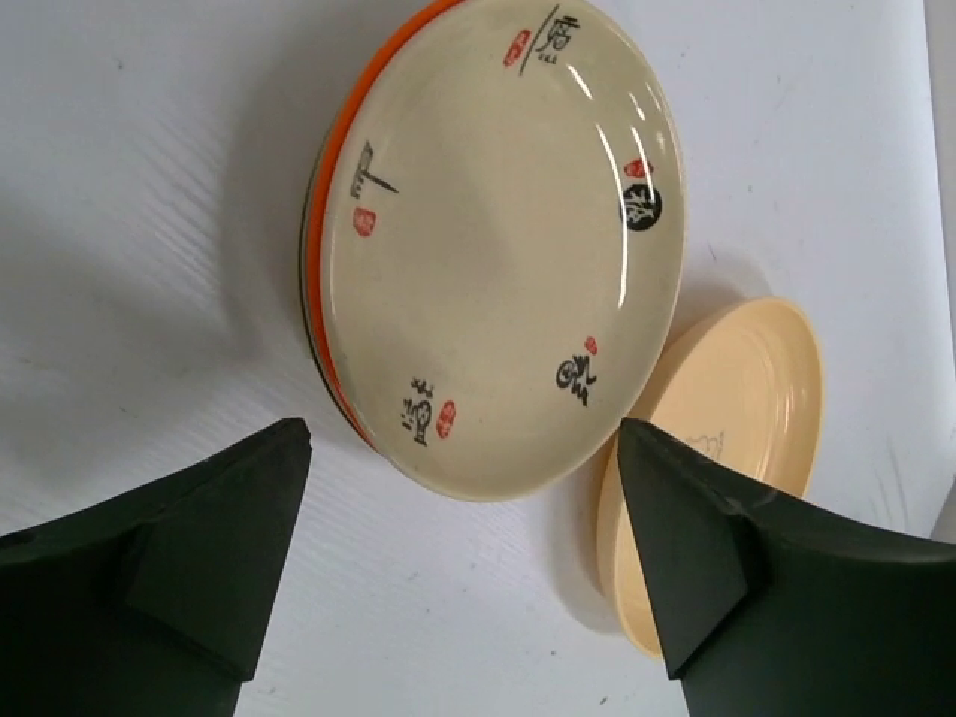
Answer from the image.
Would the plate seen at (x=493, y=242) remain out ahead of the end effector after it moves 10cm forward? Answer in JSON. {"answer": false}
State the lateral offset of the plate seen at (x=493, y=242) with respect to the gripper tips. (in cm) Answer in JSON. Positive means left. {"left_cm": -1.0}
